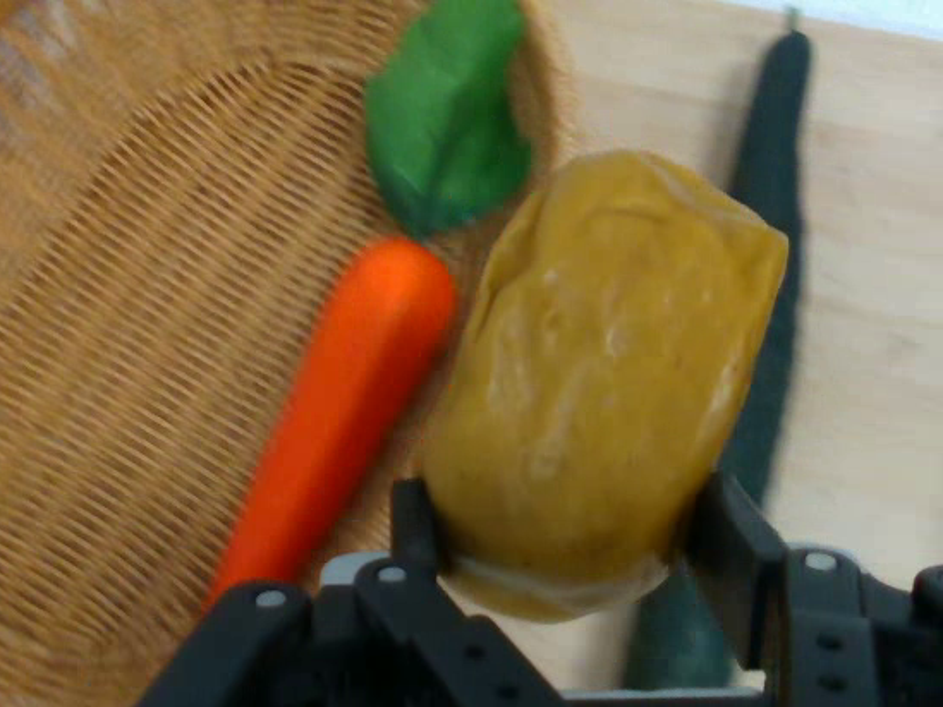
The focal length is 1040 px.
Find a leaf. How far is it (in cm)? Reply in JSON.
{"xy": [449, 153], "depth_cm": 38.0}
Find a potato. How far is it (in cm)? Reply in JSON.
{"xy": [590, 407], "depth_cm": 16.6}
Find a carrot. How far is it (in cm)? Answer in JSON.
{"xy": [383, 326], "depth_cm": 36.7}
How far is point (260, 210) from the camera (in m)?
0.442
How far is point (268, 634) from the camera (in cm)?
12.9
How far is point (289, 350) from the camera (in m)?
0.423
